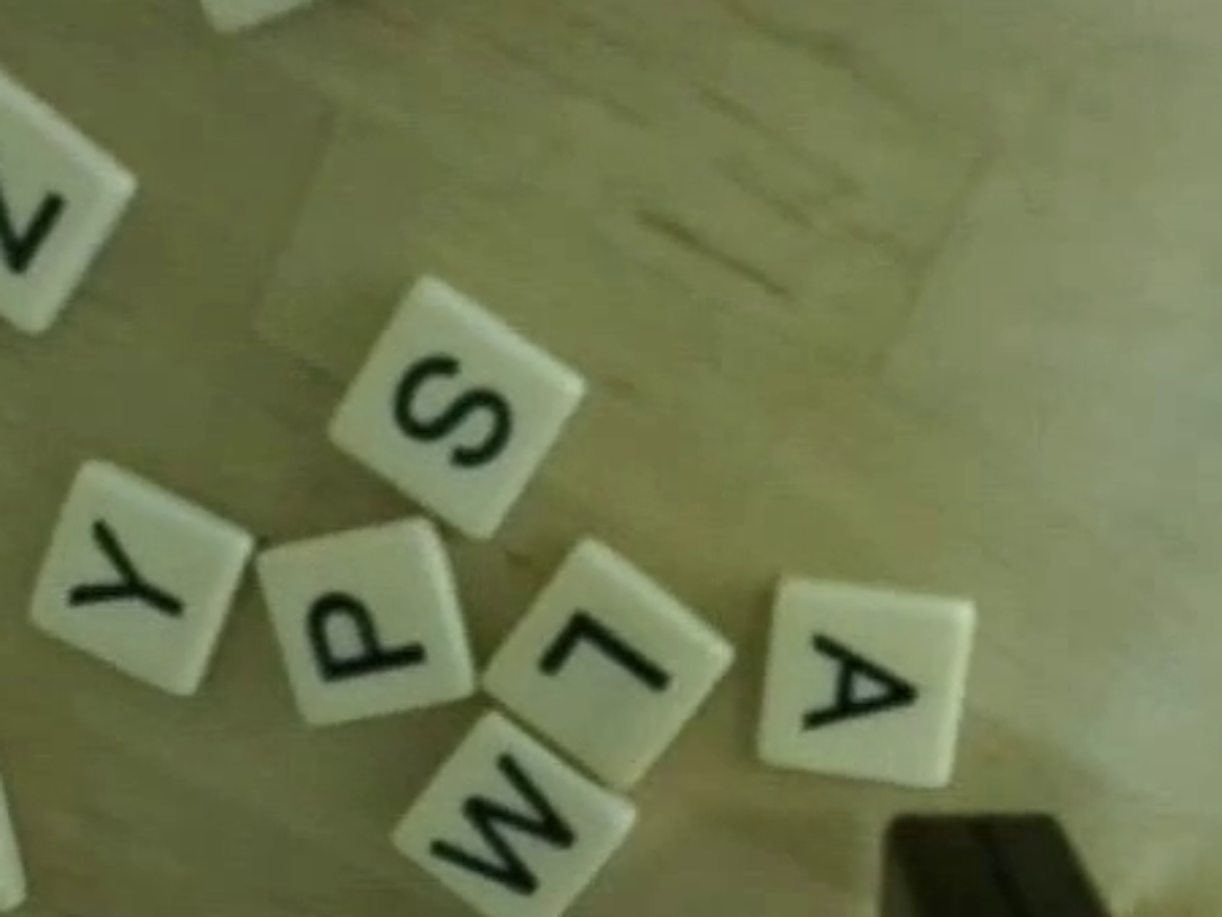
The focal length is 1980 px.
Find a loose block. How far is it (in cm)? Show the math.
Pixel: (363, 620)
Edges: (344, 532), (388, 716)
Span in pixels = sqrt((388 - 344)^2 + (716 - 532)^2) = 189 px
Actual span: about 1.9 cm
Depth = focal length * actual span / span in pixels = 1980 * 1.9 / 189 = 19.9 cm
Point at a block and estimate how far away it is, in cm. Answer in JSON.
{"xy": [863, 680], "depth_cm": 19.1}
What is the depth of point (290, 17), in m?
0.183
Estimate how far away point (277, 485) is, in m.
0.198
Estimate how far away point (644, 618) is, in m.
0.192
